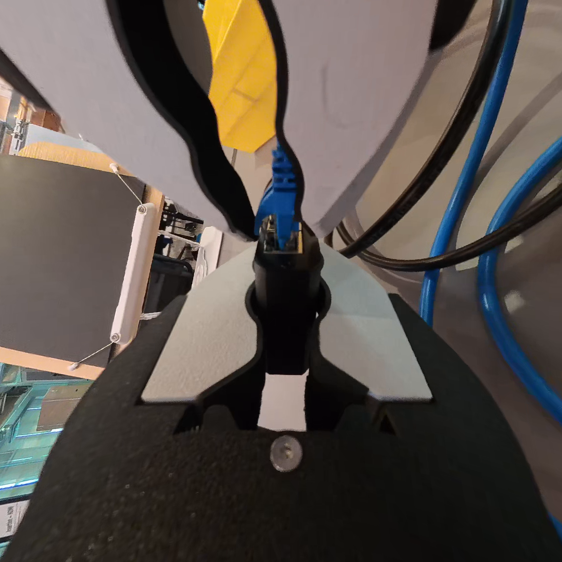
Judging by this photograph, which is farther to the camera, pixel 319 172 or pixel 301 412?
pixel 301 412

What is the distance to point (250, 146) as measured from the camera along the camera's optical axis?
377mm

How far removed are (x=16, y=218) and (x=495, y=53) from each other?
0.59m

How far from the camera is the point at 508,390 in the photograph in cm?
10.3

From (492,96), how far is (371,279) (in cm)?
9.7

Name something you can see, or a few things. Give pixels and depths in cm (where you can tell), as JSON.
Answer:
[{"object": "yellow bin", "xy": [245, 66], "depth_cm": 21.8}, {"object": "tabletop", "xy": [556, 56], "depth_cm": 10.0}, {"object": "blue plug", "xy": [281, 223], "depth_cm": 7.9}, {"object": "switch", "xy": [287, 298], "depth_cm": 8.6}, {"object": "black cord", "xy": [430, 262]}]

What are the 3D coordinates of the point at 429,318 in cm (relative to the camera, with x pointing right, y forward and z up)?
(7.2, 12.5, -1.8)

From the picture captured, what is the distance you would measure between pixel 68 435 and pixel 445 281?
0.15m

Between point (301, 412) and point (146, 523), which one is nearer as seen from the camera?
point (146, 523)

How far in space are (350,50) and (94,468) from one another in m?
0.09

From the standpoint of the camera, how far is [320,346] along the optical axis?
0.07 m

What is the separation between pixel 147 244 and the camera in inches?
16.09

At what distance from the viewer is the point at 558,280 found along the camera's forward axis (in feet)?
0.31

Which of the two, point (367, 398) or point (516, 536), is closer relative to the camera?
point (516, 536)

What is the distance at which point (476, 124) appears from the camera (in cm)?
12.5

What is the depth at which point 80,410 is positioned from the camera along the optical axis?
63mm

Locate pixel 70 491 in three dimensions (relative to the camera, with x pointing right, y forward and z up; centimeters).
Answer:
(-3.7, 5.1, -3.7)

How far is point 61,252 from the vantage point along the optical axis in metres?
0.41
